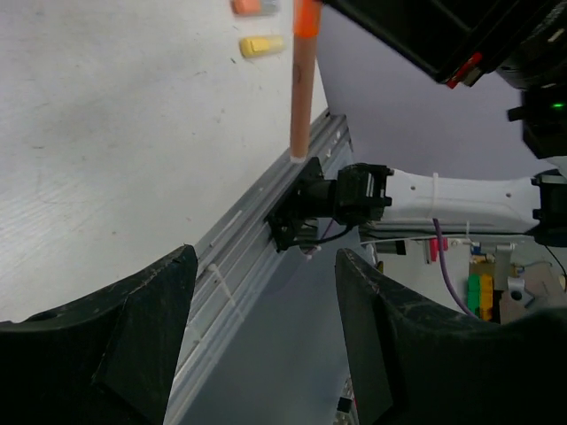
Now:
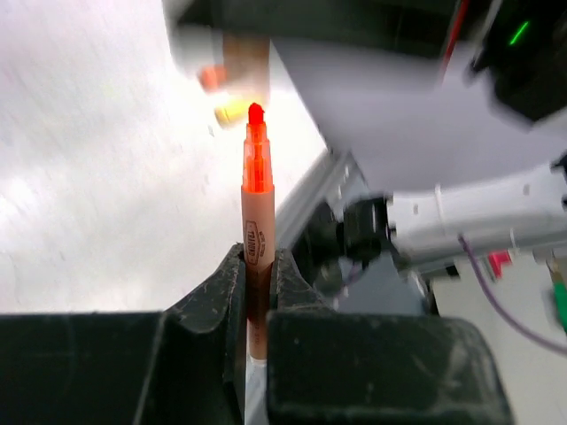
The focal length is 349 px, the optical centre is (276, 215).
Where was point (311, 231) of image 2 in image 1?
[302, 182]
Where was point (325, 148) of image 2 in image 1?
[326, 108]
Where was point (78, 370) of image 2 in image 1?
on the gripper
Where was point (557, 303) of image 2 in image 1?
[468, 291]
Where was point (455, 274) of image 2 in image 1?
[402, 248]
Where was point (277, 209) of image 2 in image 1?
[276, 156]
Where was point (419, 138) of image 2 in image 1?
[413, 119]
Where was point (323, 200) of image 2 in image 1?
[315, 155]
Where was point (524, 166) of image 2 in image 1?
[495, 167]
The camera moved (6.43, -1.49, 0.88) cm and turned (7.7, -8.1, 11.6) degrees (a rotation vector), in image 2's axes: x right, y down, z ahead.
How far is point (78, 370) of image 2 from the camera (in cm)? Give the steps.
Match in image 1: it moves with the camera, so can't triangulate
Depth by eye: about 3.1 cm
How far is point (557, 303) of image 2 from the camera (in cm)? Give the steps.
Match in image 1: (468, 291)
Lens distortion: small
Corrected for the turn = (468, 291) rotated by (-7.7, 8.1, -11.6) degrees = (565, 300)
Disparity in x = 565 - 557 = 8 px, too small to triangulate
Depth by eye: about 233.5 cm
